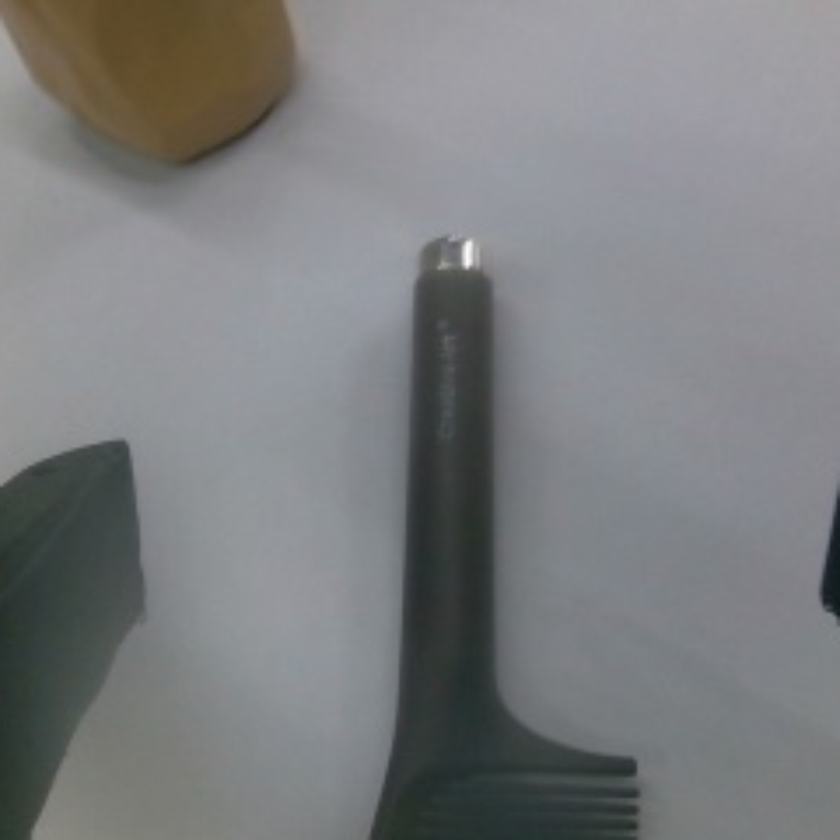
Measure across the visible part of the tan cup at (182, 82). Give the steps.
True size ~ 7.5 cm
Edges: (36, 82), (292, 82)
Apparent size = 292 - 36 = 256 px
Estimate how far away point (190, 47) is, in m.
0.199
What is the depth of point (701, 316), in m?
0.184
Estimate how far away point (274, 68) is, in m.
0.220
